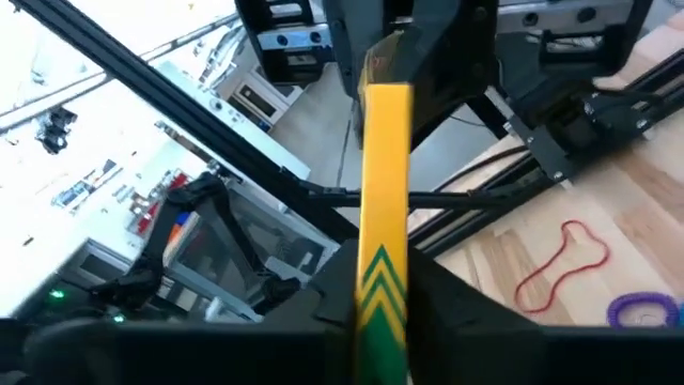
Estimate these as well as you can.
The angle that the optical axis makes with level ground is 21 deg.
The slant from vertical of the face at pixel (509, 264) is 90 deg.
